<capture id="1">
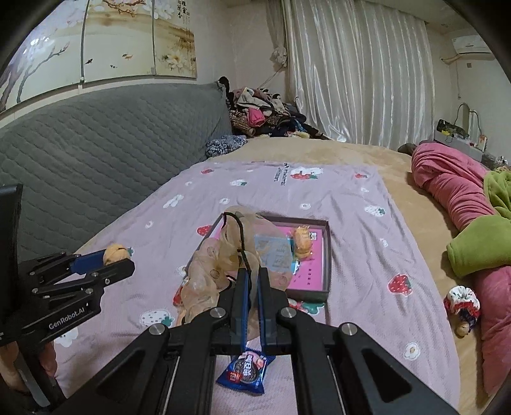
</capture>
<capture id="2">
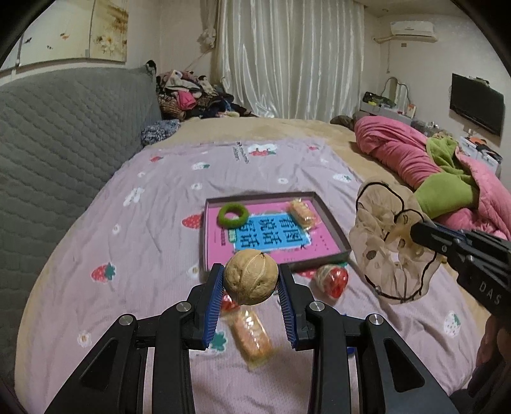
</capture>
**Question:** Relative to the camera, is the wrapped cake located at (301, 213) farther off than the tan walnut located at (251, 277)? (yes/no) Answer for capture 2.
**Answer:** Yes

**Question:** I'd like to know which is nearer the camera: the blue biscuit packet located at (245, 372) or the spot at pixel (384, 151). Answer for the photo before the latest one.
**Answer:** The blue biscuit packet located at (245, 372)

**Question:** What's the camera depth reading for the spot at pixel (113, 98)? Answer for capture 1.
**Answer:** Approx. 59 centimeters

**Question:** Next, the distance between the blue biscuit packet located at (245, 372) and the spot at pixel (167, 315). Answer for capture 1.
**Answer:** Approx. 20 centimeters

